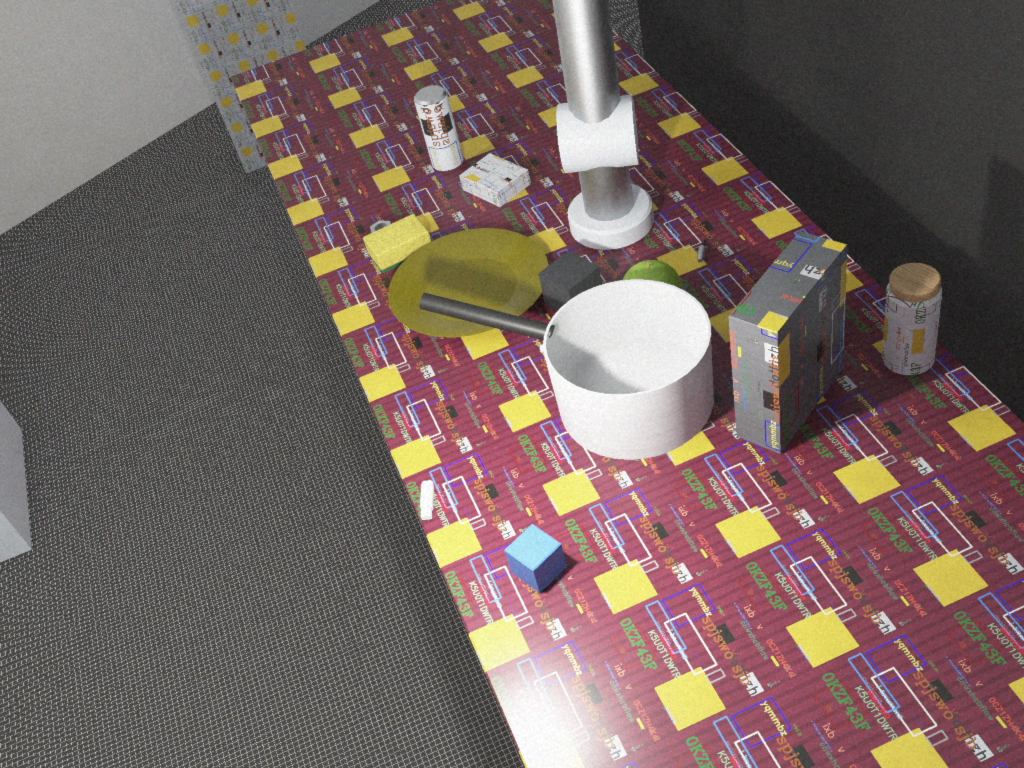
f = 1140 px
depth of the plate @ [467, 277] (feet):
5.5
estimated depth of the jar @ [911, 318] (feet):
4.3
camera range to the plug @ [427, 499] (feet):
4.5
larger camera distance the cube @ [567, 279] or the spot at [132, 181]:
spot at [132, 181]
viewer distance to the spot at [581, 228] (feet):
5.4
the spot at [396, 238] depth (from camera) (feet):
5.6
